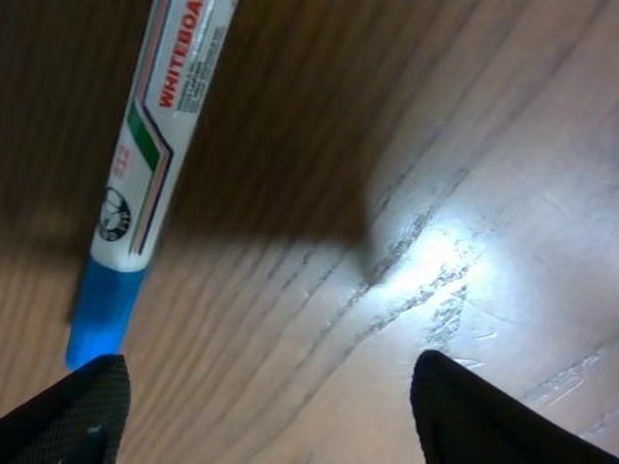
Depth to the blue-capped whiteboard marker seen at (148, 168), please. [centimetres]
9
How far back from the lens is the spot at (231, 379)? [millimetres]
132
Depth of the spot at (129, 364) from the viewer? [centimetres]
13
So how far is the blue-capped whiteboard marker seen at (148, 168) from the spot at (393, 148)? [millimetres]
58
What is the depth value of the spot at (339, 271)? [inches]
5
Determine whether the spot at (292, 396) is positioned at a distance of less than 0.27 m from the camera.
yep
